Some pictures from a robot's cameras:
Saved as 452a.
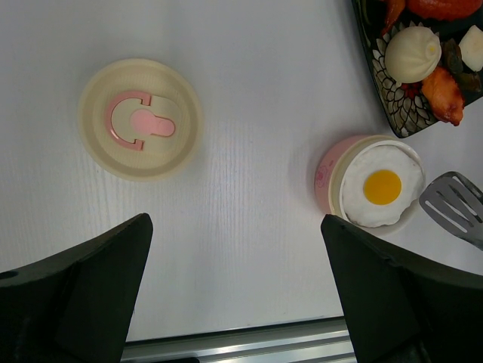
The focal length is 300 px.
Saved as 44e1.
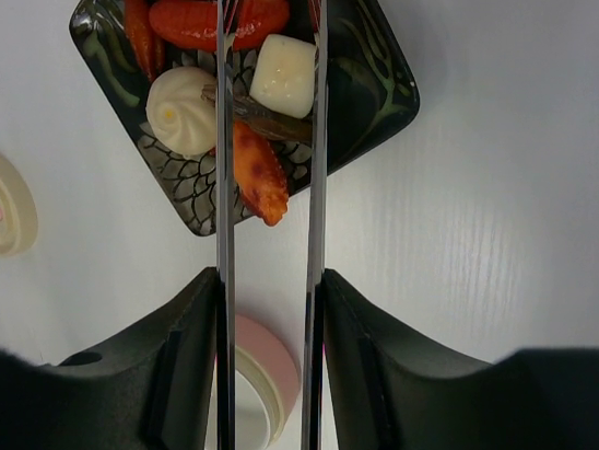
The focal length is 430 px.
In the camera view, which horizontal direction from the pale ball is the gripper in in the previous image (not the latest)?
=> left
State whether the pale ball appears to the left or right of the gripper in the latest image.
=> left
